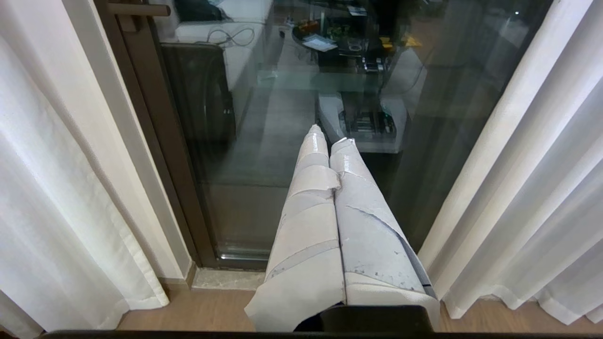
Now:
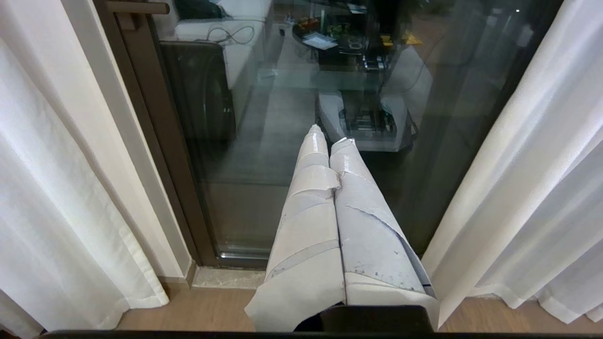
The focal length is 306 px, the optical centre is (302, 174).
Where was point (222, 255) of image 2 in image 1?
[222, 256]
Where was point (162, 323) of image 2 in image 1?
[162, 324]
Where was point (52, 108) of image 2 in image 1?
[53, 109]
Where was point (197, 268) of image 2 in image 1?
[197, 269]
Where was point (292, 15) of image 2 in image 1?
[292, 17]
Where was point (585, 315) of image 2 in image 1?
[585, 316]
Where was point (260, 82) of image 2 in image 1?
[260, 84]
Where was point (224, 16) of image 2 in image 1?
[224, 18]
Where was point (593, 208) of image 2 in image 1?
[592, 209]
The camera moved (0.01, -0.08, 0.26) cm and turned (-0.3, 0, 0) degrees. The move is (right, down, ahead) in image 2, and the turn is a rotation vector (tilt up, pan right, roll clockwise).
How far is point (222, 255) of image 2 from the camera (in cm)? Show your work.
In image 1: (222, 256)
Lens distortion: small
Without the rotation = (222, 256) rotated by (0.3, 0, 0) degrees = (222, 254)
Disparity in y = 254 − 255 = -1 px, too small to triangulate
Depth by eye ≈ 130.9 cm
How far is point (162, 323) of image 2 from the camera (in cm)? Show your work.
In image 1: (162, 324)
Lens distortion: small
Without the rotation = (162, 324) rotated by (0.3, 0, 0) degrees = (162, 322)
Disparity in y = 322 − 323 = -1 px, too small to triangulate
Depth by eye ≈ 117.3 cm
